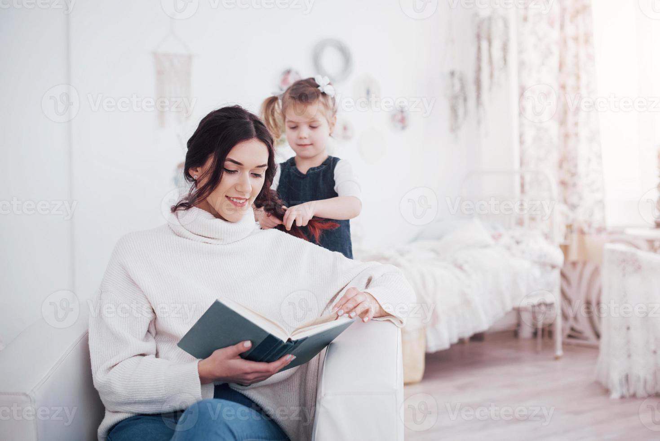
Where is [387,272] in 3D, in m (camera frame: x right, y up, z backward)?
(0.14, -0.13, -1.41)

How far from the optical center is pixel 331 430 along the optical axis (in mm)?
1056

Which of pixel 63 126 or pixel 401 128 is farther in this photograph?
pixel 401 128

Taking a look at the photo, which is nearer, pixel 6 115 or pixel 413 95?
pixel 6 115

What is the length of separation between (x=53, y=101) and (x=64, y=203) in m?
0.47

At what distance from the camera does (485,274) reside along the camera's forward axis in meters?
3.02

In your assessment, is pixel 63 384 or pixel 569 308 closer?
pixel 63 384

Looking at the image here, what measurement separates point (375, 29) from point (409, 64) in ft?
1.24

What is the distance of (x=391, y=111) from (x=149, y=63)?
1644 millimetres

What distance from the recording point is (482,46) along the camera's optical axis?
13.3 feet

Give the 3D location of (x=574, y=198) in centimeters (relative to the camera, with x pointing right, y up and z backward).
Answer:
(158, 14, -362)

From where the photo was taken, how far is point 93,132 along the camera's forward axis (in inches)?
106

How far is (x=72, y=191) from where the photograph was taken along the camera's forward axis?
2641 millimetres

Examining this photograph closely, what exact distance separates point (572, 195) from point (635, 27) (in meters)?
1.10

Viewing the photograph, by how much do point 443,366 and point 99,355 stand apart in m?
2.27

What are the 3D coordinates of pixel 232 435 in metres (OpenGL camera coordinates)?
(-0.18, -0.39, -1.02)

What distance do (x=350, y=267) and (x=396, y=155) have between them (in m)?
2.51

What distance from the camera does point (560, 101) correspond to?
12.1ft

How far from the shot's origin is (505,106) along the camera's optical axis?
13.1 feet

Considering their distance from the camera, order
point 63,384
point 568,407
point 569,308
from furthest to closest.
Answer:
point 569,308
point 568,407
point 63,384

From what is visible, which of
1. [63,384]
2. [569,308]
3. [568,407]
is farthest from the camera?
[569,308]

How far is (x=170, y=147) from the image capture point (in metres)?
2.86

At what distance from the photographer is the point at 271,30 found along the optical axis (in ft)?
10.1
